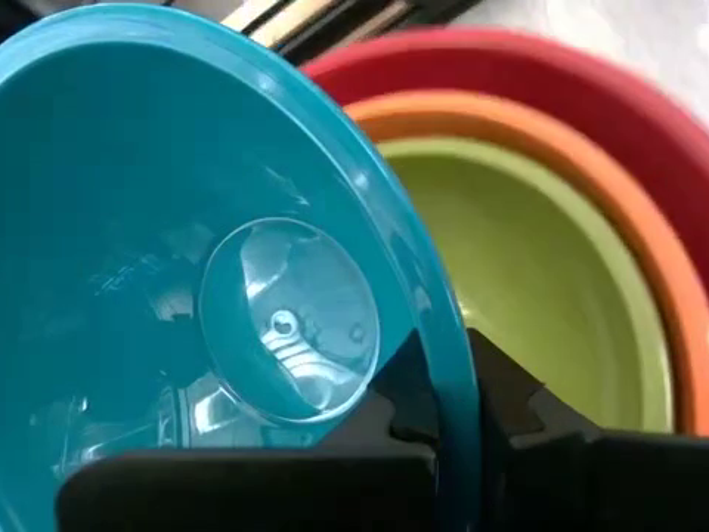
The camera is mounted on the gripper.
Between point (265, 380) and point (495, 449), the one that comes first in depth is point (495, 449).
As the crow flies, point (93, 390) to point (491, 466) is 6 in.
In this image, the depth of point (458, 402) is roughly 3 in.
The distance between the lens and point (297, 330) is 6 in.
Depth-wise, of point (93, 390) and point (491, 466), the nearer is point (491, 466).
